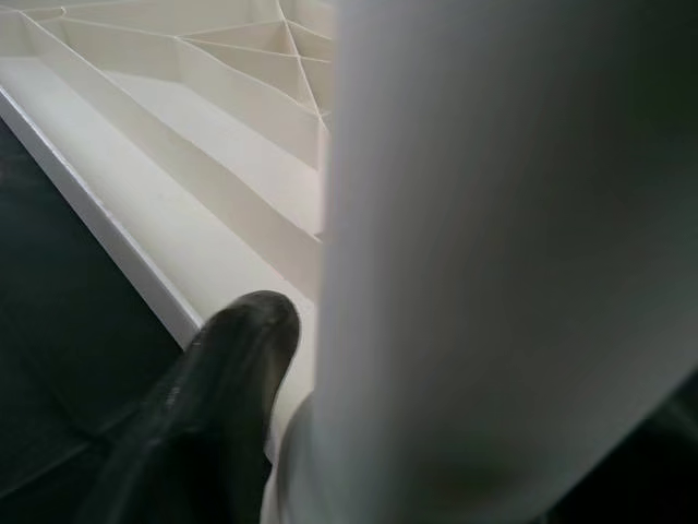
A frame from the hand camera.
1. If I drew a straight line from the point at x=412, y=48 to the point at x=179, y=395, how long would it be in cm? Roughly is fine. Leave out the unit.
7
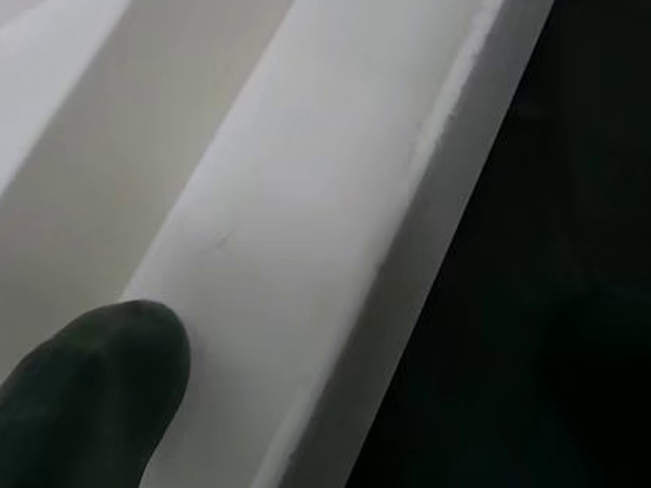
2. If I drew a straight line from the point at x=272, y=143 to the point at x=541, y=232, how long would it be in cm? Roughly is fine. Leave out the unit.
5
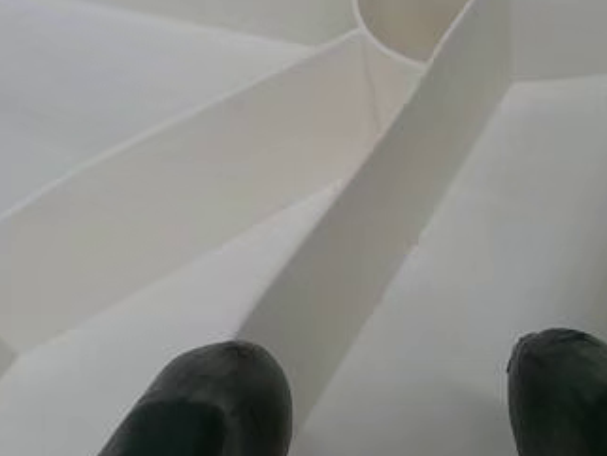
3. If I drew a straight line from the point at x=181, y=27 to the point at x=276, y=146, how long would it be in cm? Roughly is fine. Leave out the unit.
7
